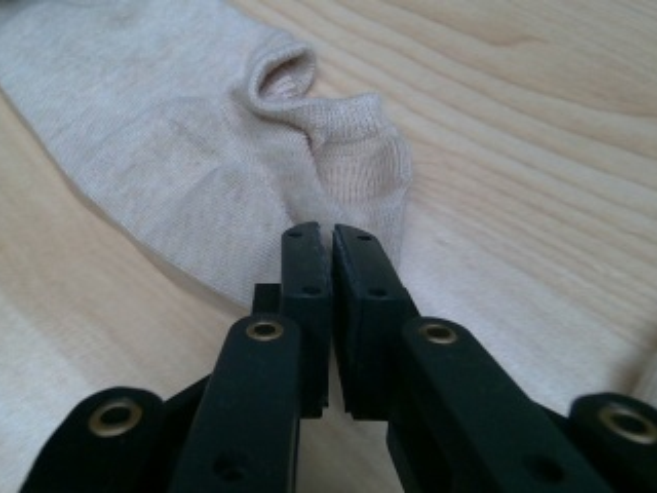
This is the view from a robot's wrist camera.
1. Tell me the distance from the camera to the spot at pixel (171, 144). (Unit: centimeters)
11.5 cm.
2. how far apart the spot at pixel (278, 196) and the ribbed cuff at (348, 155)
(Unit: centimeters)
2.3 cm.
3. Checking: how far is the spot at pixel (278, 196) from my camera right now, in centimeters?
10.7 cm.
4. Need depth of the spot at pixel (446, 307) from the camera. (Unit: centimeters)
11.3 cm.
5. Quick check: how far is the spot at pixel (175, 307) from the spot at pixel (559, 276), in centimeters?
9.8 cm.
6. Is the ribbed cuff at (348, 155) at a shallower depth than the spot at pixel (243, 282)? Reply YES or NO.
NO.
